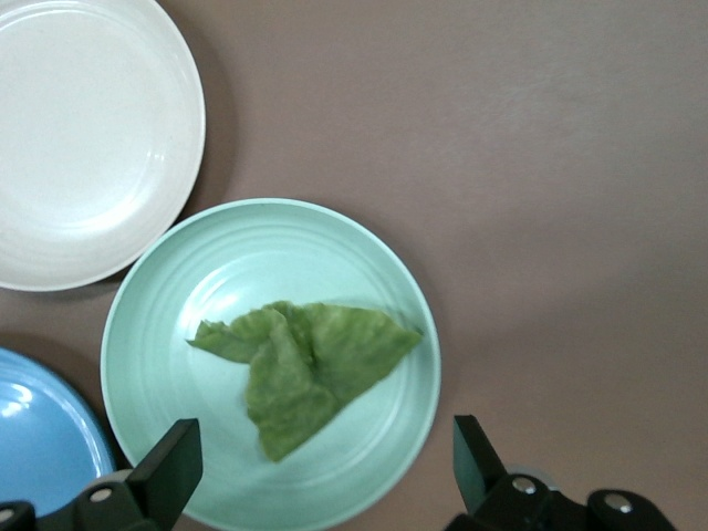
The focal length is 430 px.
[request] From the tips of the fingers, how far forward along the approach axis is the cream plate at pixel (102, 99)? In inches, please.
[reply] 4.7
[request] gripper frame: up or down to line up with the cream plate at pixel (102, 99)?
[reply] up
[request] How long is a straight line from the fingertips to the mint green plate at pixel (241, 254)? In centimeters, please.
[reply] 13.3
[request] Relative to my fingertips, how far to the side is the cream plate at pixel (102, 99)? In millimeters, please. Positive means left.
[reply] 146
